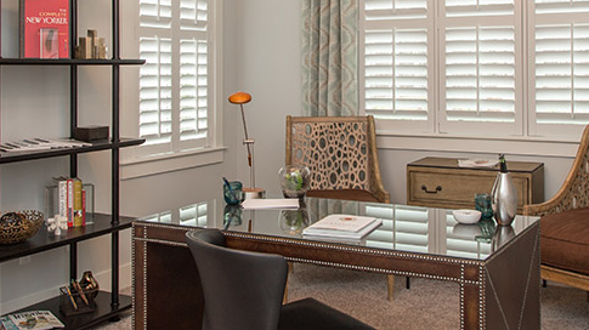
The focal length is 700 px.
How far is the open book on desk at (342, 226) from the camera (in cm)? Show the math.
Edge pixels: (302, 234), (381, 220)
True size: about 29.1 cm
Size in the image = sqrt((381 - 302)^2 + (234 - 220)^2) = 80 px
Depth = focal length * true size / size in the image = 700 * 29.1 / 80 = 254.6 cm
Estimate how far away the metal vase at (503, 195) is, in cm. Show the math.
Edge pixels: (502, 171), (506, 226)
True size: about 19.6 cm
Size in the image = sqrt((506 - 502)^2 + (226 - 171)^2) = 55 px
Depth = focal length * true size / size in the image = 700 * 19.6 / 55 = 249.5 cm
